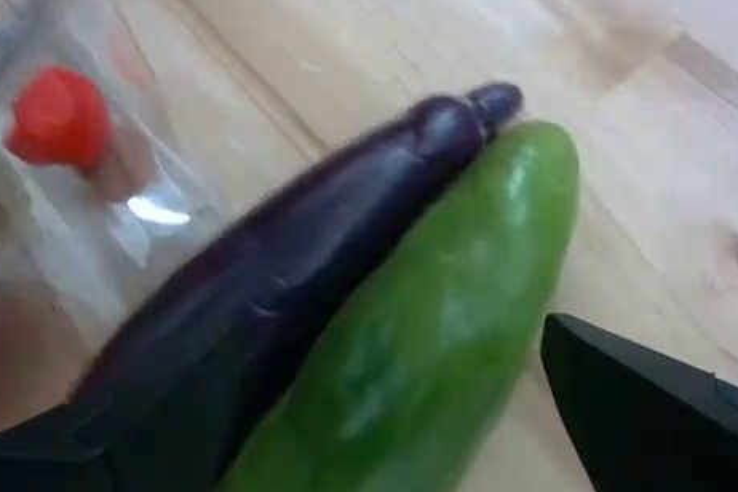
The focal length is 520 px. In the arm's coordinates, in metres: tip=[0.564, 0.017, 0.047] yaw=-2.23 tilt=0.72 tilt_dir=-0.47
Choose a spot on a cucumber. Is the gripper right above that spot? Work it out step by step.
Cucumber: at (424, 353)
Going straight down, the gripper lands at: (408, 348)
Offset right in the picture ≈ 0.003 m
Offset up in the picture ≈ -0.001 m
Picture right, in the arm's axes = (cos(yaw), sin(yaw)) = (cos(-2.23), sin(-2.23)) = (-0.612, -0.790)
Picture up, in the arm's axes = (-sin(yaw), cos(yaw)) = (0.790, -0.612)
Move = offset right × picture right + offset up × picture up = 0.003 × (-0.612, -0.790) + (-0.001) × (0.790, -0.612) = (-0.003, -0.002) m
Goal = tip + move = (0.564, 0.017) + (-0.003, -0.002) = (0.561, 0.015) m
Distance to move = √((-0.003)² + (-0.002)²) = 0.004 m
Lined up (within 0.02 m)? 0.004 < 0.02, so yes
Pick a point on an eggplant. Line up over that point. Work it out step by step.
Eggplant: at (281, 273)
Going straight down, the gripper lands at: (408, 348)
Offset right in the picture ≈ -0.030 m
Offset up in the picture ≈ 0.020 m
Picture right, in the arm's axes = (cos(yaw), sin(yaw)) = (cos(-2.23), sin(-2.23)) = (-0.612, -0.790)
Picture up, in the arm's axes = (-sin(yaw), cos(yaw)) = (0.790, -0.612)
Move = offset right × picture right + offset up × picture up = -0.030 × (-0.612, -0.790) + 0.020 × (0.790, -0.612) = (0.034, 0.011) m
Goal = tip + move = (0.564, 0.017) + (0.034, 0.011) = (0.598, 0.028) m
Distance to move = √(0.034² + 0.011²) = 0.036 m
Lined up before the move (within 0.02 m)? 0.036 ≥ 0.02, so no
